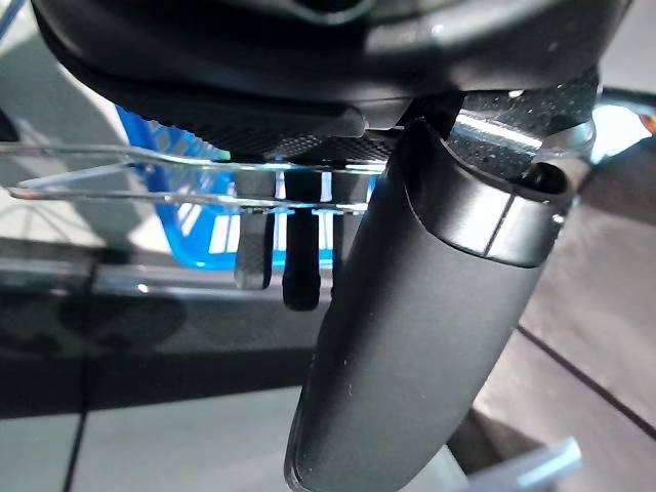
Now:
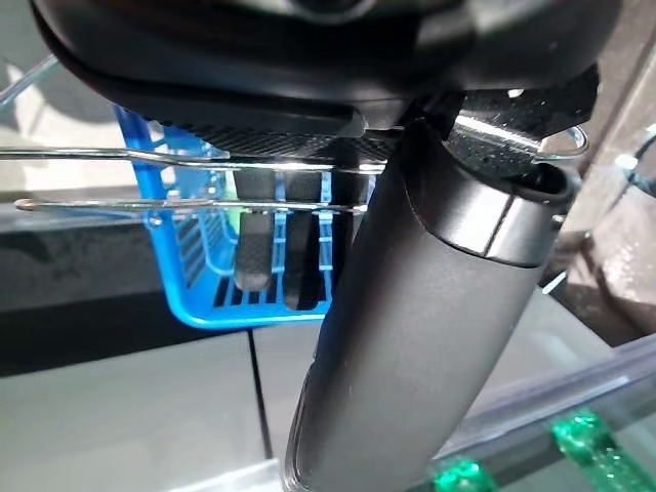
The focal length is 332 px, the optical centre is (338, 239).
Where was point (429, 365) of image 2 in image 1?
moved
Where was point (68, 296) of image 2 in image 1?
out of view
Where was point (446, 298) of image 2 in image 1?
moved
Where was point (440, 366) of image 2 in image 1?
moved
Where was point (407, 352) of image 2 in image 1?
moved
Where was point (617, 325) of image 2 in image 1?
[471, 429]
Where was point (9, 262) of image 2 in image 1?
out of view
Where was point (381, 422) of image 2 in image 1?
moved
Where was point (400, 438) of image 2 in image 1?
moved
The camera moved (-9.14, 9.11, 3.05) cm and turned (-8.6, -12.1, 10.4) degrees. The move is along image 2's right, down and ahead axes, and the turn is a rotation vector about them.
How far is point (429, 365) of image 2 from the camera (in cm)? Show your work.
Same point in image 1: it moved, so can't triangulate
Depth ≈ 7.4 cm
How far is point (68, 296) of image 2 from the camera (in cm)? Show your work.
Same point in image 1: out of view, so can't triangulate
Depth ≈ 57.8 cm
